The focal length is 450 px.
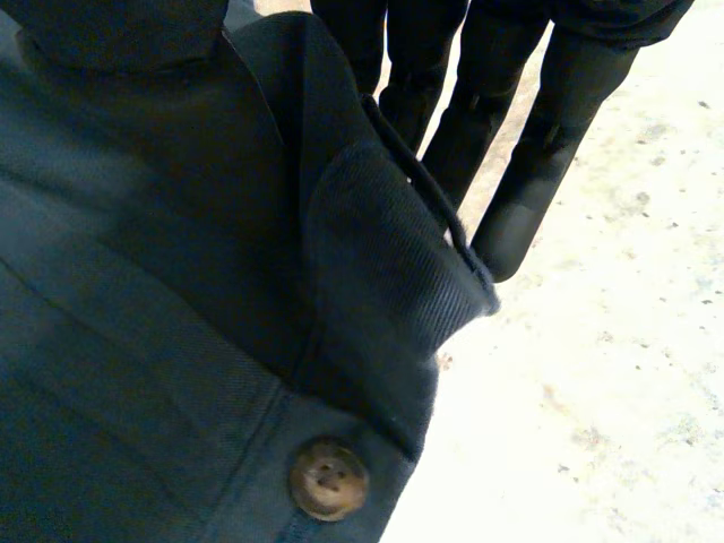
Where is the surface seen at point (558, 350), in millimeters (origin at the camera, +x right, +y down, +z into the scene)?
(264, 108, 585)

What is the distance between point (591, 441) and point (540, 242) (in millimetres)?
265

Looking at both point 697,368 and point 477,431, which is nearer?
point 697,368

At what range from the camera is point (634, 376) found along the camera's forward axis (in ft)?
1.796

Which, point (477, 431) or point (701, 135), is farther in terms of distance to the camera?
point (477, 431)

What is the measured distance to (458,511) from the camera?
20.86 inches

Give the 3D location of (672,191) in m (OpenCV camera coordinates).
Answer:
(0.376, -0.091, 0.528)

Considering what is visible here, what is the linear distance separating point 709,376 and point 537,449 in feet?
0.727

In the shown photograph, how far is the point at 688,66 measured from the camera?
52.0 cm

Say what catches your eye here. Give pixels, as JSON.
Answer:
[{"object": "brown button", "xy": [329, 479]}, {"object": "waistband", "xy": [385, 248]}]

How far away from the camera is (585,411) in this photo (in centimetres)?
57.2

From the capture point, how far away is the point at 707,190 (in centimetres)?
51.4

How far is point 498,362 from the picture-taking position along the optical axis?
2.028 feet

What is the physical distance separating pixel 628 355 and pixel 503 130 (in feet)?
1.093

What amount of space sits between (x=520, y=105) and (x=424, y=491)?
50.6 cm

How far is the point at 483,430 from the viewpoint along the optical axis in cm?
62.8

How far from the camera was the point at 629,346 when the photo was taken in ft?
1.802
